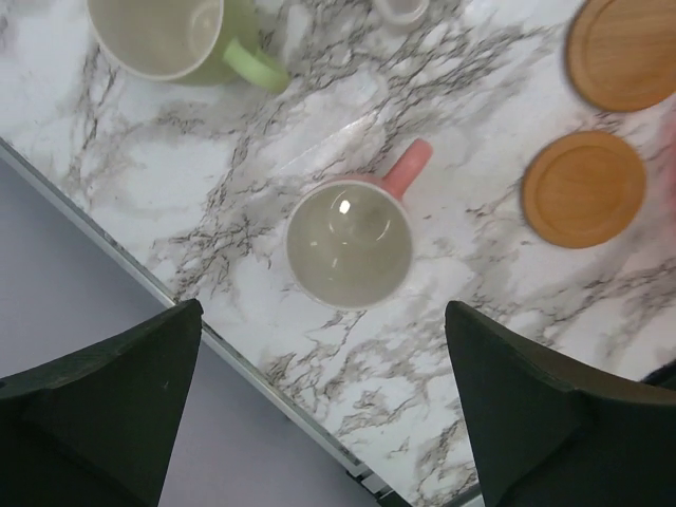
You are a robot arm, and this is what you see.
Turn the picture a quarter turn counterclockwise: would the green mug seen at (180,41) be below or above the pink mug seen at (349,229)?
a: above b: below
b
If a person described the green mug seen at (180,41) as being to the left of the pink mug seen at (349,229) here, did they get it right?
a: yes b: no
a
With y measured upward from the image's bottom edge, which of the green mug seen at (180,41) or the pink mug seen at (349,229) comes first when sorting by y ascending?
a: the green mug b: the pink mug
b
